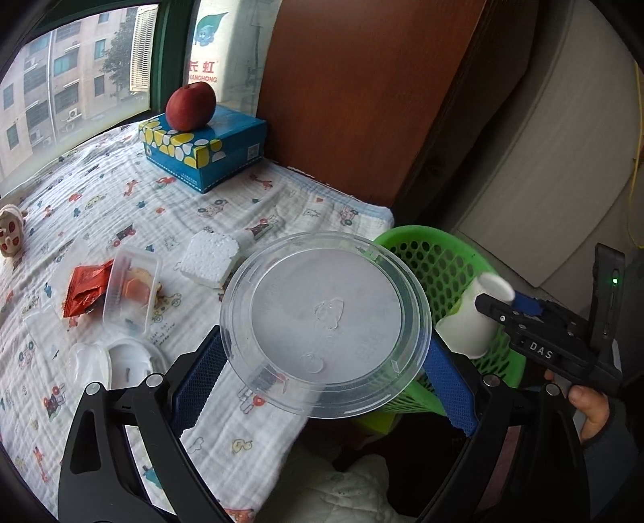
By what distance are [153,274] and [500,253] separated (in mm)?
787

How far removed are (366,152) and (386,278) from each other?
1.077 ft

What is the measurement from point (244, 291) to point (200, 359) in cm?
3.8

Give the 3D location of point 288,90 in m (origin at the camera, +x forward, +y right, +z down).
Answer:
(0.347, -0.061, -0.288)

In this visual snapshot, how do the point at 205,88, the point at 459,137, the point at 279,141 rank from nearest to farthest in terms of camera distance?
the point at 205,88
the point at 279,141
the point at 459,137

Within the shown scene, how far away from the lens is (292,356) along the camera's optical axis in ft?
0.322

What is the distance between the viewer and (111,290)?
0.608ft

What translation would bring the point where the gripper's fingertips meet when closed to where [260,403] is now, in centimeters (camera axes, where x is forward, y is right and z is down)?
(6.5, -5.8, 9.7)

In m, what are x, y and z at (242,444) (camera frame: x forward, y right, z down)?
(0.165, -0.072, 0.162)

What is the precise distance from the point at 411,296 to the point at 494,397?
0.058m

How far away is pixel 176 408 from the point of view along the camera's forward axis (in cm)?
5.7

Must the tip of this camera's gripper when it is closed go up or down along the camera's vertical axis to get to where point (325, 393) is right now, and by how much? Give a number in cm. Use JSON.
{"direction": "down", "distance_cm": 2.0}

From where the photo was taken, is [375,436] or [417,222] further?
[417,222]

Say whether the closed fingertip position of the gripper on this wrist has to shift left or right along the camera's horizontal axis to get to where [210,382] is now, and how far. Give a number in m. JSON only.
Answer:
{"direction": "left", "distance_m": 0.046}

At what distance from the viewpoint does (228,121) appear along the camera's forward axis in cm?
36.6

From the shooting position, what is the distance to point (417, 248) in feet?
1.178

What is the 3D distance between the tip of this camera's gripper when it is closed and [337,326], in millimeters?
29

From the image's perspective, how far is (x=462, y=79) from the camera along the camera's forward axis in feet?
0.818

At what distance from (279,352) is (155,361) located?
0.572ft

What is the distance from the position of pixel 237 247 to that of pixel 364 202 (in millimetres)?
248

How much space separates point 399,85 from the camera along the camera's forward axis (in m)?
0.281

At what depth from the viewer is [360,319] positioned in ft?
0.338

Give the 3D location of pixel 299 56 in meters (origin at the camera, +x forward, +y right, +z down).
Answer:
(0.298, -0.040, -0.327)

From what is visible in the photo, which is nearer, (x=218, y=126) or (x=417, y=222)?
(x=218, y=126)

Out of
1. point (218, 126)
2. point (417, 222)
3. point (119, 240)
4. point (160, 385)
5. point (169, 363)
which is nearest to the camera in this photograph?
point (160, 385)

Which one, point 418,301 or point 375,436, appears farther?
point 375,436

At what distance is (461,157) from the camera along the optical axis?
57.4 cm
